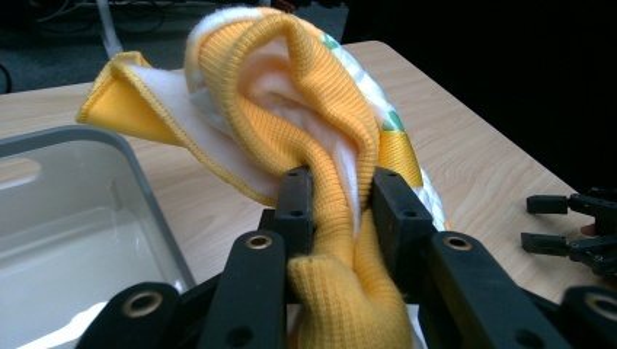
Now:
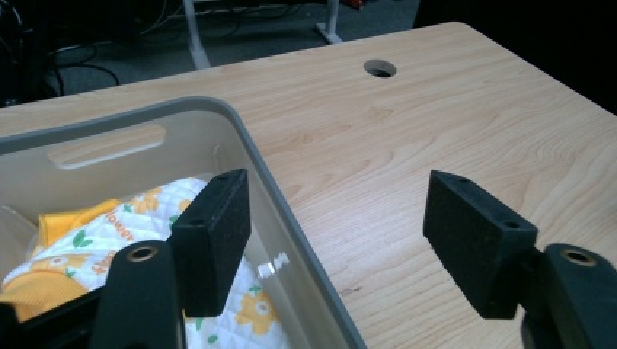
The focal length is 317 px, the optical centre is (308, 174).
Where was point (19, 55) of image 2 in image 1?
out of view
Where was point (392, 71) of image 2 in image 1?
hidden
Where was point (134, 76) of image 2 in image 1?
[31, 70]
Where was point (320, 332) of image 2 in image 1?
out of view
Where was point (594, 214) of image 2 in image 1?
[489, 231]
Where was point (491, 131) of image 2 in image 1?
hidden
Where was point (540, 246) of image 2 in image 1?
hidden
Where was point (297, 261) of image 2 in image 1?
hidden
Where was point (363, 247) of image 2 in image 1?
hidden
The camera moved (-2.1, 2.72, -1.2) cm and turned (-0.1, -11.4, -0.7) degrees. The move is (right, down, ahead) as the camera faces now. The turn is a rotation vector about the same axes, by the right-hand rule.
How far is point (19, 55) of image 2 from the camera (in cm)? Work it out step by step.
Match in image 1: out of view, so can't triangulate
Depth ≈ 125.6 cm
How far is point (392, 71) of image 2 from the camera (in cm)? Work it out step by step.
Match in image 1: hidden, so can't triangulate
Depth ≈ 47.6 cm
